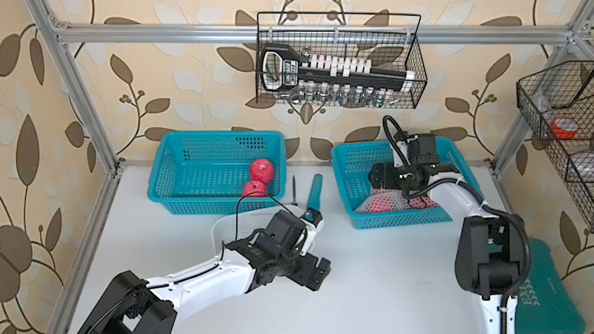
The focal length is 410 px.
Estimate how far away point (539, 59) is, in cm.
99.9
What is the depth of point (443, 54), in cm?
99.0
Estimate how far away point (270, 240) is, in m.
0.704
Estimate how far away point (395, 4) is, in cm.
90.2
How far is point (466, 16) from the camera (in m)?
0.916
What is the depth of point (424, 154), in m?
0.902
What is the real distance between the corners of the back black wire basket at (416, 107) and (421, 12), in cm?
20.4
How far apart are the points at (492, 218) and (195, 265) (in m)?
0.493
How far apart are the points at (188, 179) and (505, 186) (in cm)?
95.2
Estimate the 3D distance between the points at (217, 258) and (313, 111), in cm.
64.5
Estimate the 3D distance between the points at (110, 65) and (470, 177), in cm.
97.0
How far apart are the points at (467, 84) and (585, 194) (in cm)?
49.2
